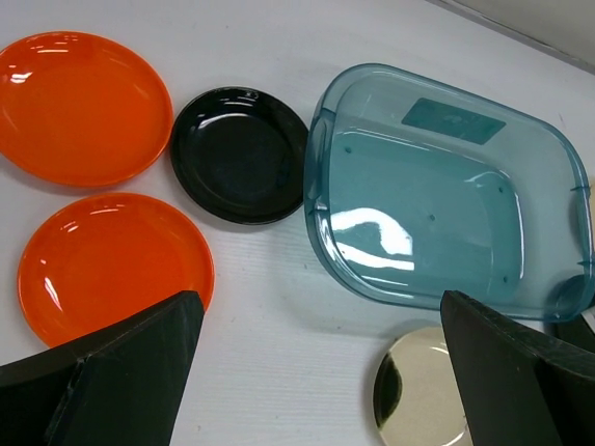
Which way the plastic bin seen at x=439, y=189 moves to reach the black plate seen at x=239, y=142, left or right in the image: left.
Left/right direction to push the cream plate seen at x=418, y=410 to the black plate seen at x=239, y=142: left.
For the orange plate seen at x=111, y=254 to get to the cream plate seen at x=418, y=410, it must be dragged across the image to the right.
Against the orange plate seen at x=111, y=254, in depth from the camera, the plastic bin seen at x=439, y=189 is farther.
